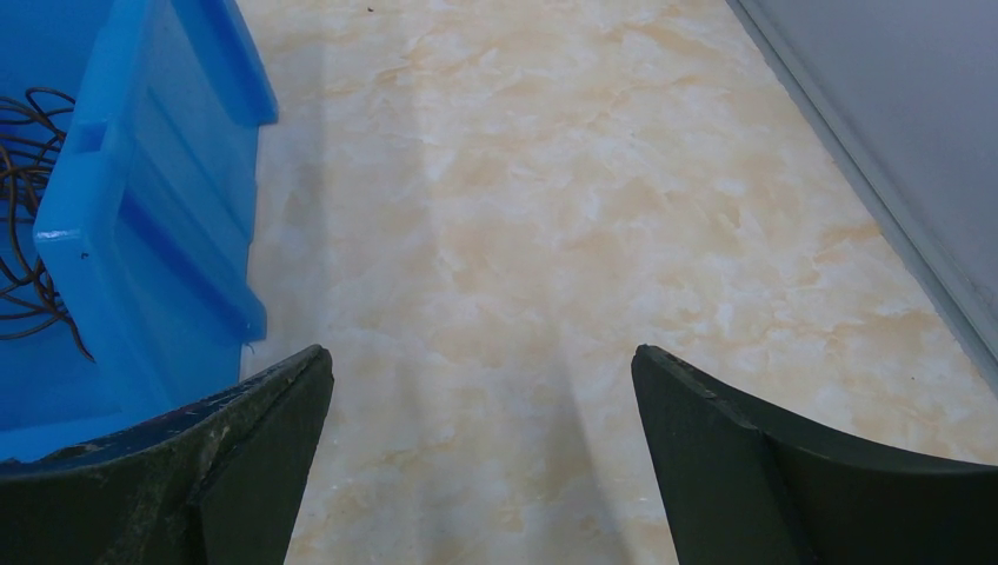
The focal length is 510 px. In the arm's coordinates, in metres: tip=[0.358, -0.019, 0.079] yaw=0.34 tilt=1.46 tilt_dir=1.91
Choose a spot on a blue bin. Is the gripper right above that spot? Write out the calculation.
Blue bin: at (144, 224)
Where the gripper would land: (488, 426)
Gap right in the picture ~ -0.097 m
Gap up in the picture ~ 0.029 m
Picture right, in the arm's axes = (cos(yaw), sin(yaw)) = (cos(0.34), sin(0.34)) = (0.943, 0.333)
Picture up, in the arm's axes = (-sin(yaw), cos(yaw)) = (-0.333, 0.943)
Move = gap right * picture right + gap up * picture up = -0.097 * (0.943, 0.333) + 0.029 * (-0.333, 0.943) = (-0.101, -0.005) m
Goal = tip + move = (0.358, -0.019) + (-0.101, -0.005) = (0.257, -0.024) m
Distance to move = sqrt((-0.101)**2 + (-0.005)**2) = 0.101 m
Lined up (within 0.02 m)? 0.101 >= 0.02, so no
